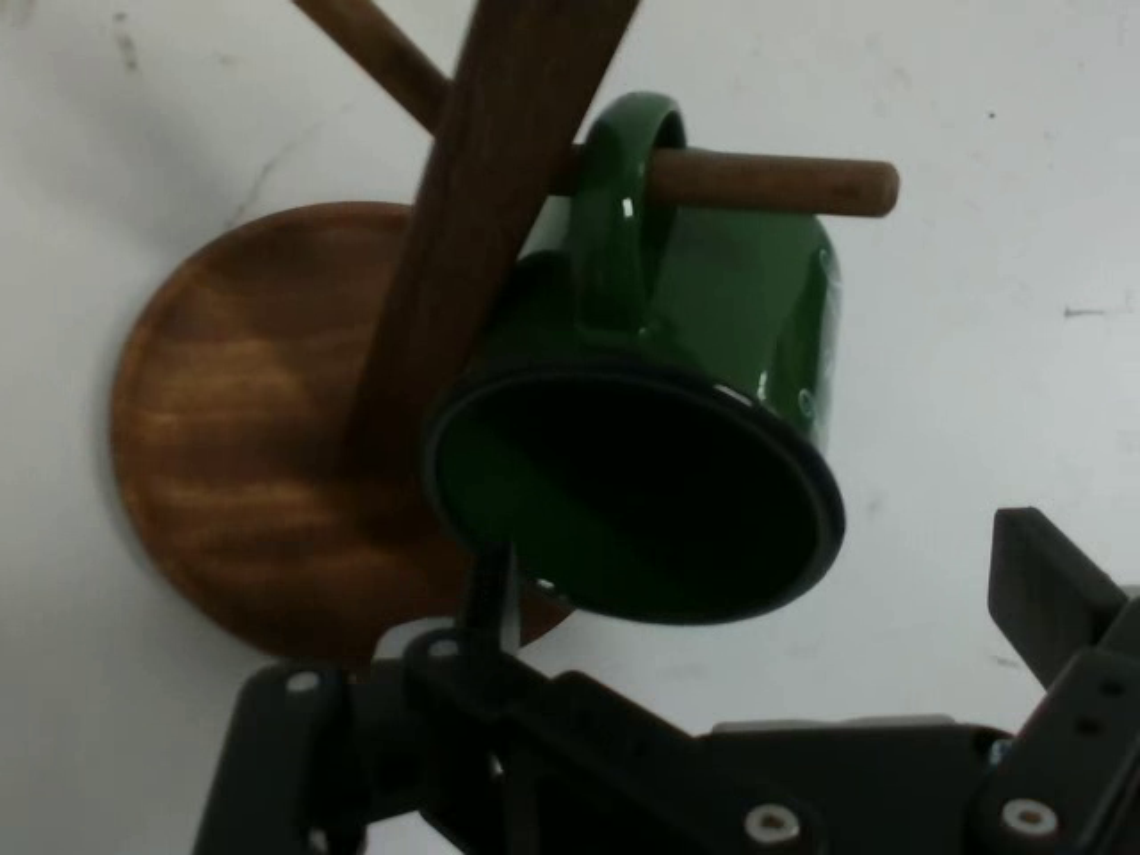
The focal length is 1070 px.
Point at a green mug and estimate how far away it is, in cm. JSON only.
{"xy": [627, 435], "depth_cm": 28.6}
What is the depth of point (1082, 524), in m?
0.417
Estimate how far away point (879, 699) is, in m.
0.356
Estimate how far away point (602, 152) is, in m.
0.195
